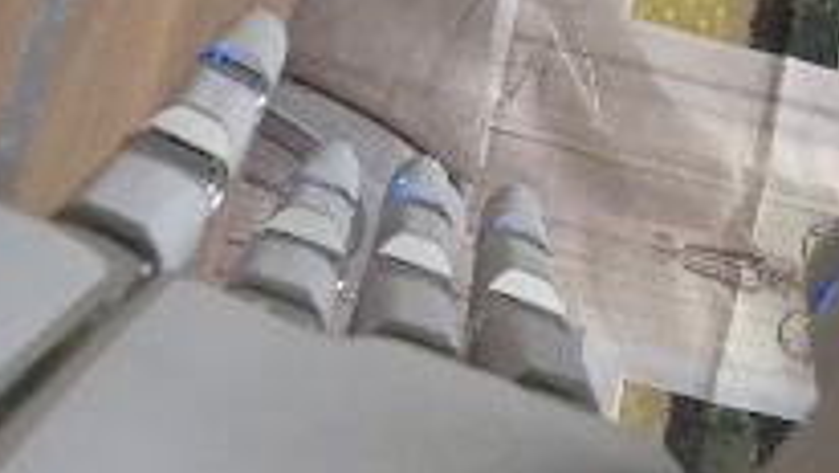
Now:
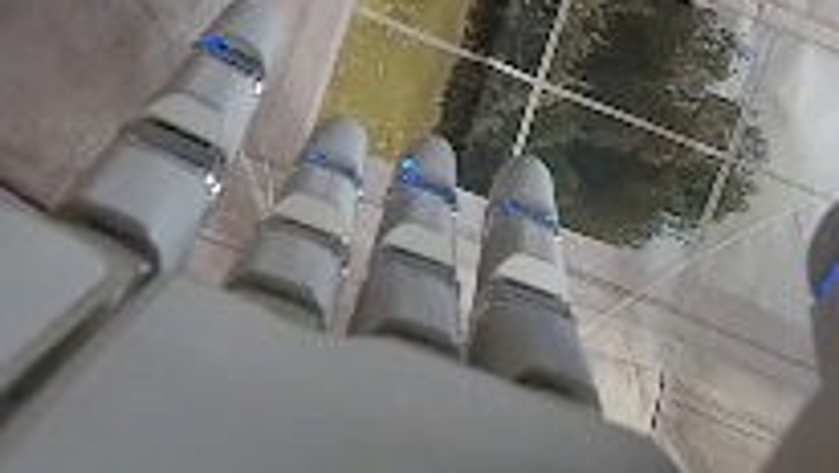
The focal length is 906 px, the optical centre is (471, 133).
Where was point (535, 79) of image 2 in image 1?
out of view
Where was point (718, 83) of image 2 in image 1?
out of view
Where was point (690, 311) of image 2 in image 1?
out of view
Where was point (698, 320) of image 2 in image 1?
out of view
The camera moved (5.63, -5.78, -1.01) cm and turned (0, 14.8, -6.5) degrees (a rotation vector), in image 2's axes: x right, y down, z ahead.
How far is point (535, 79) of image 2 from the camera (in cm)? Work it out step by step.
Same point in image 1: out of view, so can't triangulate
Estimated depth ≈ 57.4 cm
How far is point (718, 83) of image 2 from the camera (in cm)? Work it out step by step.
Same point in image 1: out of view, so can't triangulate
Estimated depth ≈ 57.5 cm
